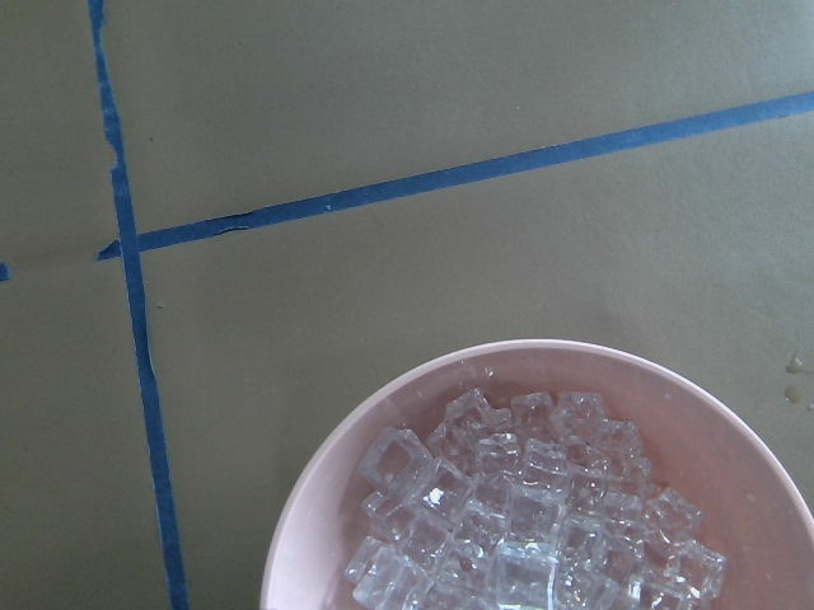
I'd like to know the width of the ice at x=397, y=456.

Approx. 30 mm

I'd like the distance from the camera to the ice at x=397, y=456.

Approx. 270 mm

